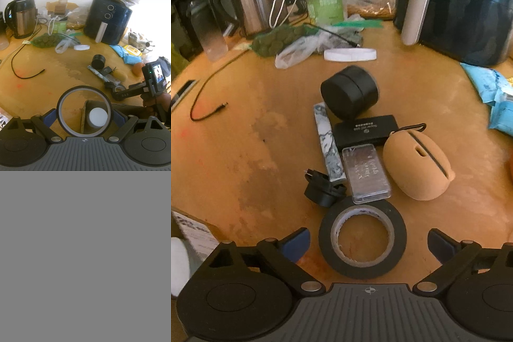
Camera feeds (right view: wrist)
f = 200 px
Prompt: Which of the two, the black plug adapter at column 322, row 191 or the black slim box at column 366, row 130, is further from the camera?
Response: The black slim box.

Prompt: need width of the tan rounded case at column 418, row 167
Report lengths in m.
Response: 0.07m.

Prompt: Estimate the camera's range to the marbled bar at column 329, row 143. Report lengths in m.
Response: 0.20m.

